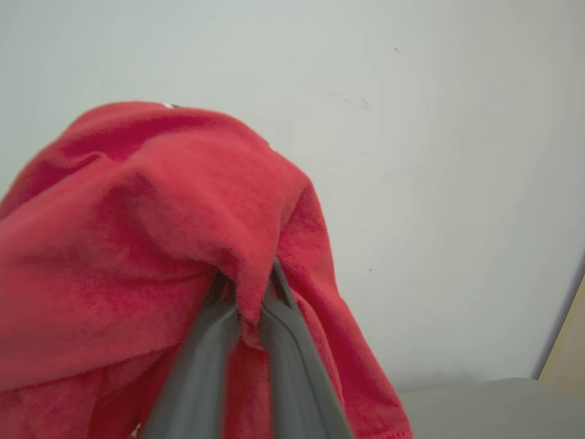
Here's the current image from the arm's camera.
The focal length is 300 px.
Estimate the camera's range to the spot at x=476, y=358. I'd estimate 72 cm.
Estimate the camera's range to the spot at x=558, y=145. I'd estimate 67 cm.
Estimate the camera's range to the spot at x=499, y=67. I'd estimate 56 cm.
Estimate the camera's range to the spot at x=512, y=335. I'd estimate 76 cm.
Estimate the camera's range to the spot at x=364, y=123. I'd estimate 49 cm.
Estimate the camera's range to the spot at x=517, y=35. I'd estimate 56 cm.
